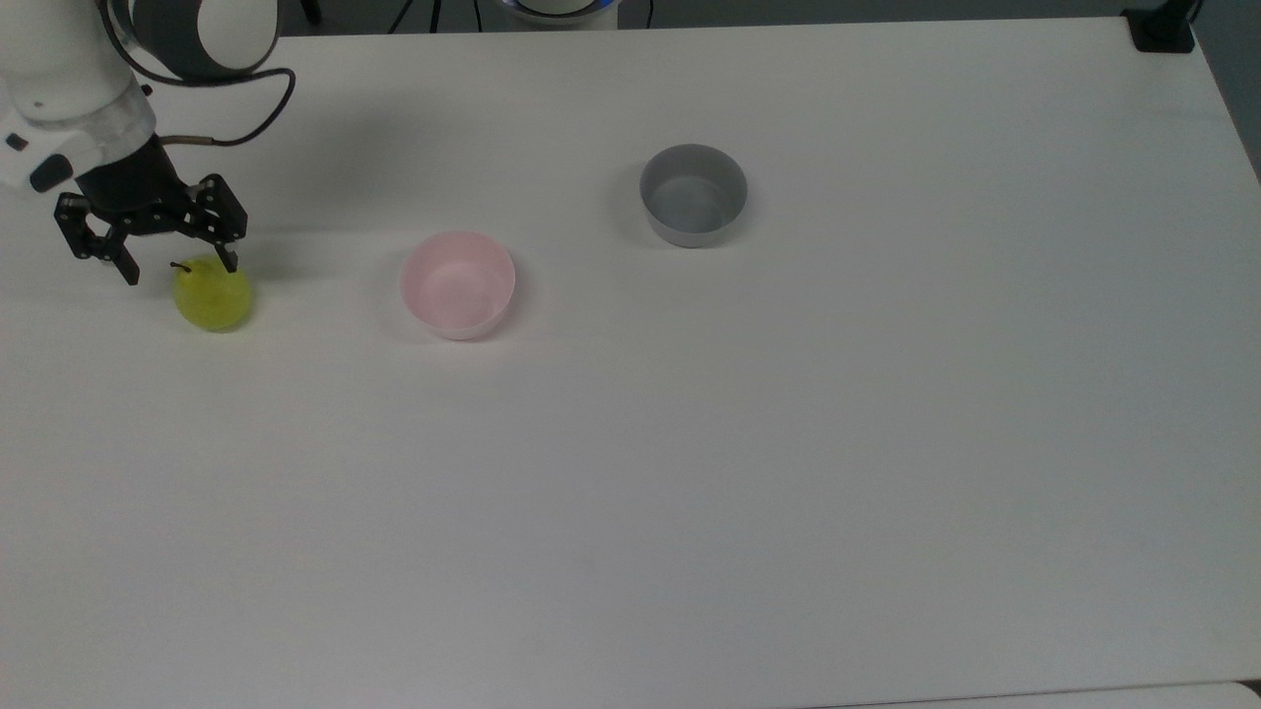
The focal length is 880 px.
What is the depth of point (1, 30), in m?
0.593
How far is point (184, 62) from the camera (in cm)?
62.8
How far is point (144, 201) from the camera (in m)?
0.742
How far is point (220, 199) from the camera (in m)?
0.781
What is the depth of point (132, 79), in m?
0.689
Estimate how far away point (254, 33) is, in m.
0.639
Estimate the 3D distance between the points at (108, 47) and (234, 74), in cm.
10.5
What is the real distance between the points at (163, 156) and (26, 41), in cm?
15.1
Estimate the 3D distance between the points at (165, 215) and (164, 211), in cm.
0.4
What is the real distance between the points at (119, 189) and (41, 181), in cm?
6.4
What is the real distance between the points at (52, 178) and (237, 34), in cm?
19.1
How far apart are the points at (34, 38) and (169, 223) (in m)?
0.203
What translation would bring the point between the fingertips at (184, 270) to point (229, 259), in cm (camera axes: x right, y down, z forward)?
5.0, -0.9, -1.5
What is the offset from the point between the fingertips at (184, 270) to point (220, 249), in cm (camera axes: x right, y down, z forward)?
4.8, -1.7, -2.9
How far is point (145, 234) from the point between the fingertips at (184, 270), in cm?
6.4
